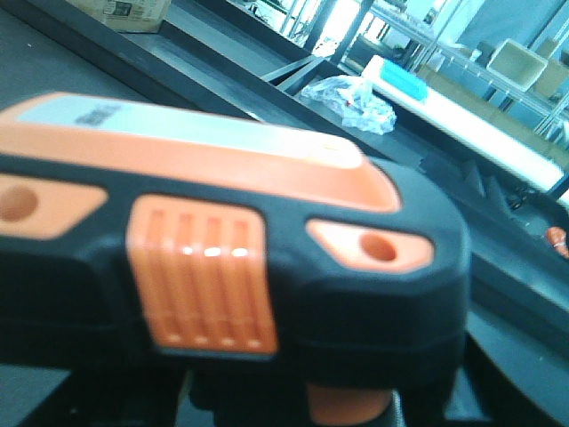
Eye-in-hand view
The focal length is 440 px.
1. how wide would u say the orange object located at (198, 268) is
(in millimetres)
The orange object located at (198, 268) is approximately 18 mm in width.
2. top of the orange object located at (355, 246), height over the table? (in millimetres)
Measured up from the table, the highest point of the orange object located at (355, 246) is at 379 mm.
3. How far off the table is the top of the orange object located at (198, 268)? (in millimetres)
The top of the orange object located at (198, 268) is 371 mm above the table.
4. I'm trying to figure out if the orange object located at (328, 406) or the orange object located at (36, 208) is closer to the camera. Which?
Looking at the orange object located at (328, 406) and the orange object located at (36, 208), what sits nearer the lens is the orange object located at (36, 208).
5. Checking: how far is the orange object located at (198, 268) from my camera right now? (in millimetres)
The orange object located at (198, 268) sits 61 mm from the camera.
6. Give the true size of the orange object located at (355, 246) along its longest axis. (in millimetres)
At full length, the orange object located at (355, 246) measures close to 17 mm.
